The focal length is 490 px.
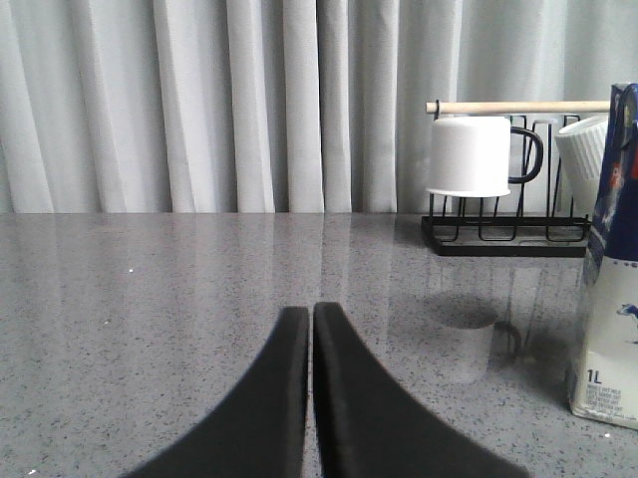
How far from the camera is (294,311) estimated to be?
0.110m

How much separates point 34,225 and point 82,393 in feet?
1.542

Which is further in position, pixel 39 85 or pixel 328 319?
pixel 39 85

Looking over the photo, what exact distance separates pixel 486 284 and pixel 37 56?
2.306 feet

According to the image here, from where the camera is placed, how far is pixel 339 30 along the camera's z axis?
0.694 metres

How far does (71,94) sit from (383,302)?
0.589 m

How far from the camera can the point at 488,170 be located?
535 mm

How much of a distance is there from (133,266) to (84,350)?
6.99 inches

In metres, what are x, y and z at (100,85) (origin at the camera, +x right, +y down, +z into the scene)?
(-0.318, -0.191, 0.713)

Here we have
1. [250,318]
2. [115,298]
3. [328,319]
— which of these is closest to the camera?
[328,319]

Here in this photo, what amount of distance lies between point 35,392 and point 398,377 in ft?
0.808

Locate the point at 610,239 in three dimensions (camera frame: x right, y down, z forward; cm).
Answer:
(16.3, 1.3, 27.7)

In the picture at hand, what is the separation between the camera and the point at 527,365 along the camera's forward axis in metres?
0.360

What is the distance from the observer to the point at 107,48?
713mm

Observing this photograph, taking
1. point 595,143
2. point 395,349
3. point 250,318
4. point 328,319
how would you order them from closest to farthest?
point 328,319 < point 395,349 < point 250,318 < point 595,143

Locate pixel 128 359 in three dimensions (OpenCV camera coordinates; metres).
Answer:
(-0.143, 0.107, 0.367)

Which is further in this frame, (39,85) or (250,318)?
(39,85)

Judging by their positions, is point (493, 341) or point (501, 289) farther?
point (501, 289)

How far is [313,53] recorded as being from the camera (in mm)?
707

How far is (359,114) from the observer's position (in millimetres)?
754

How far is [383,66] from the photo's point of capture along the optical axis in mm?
711

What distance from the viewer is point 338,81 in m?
0.716

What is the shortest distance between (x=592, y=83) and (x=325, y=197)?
423 mm
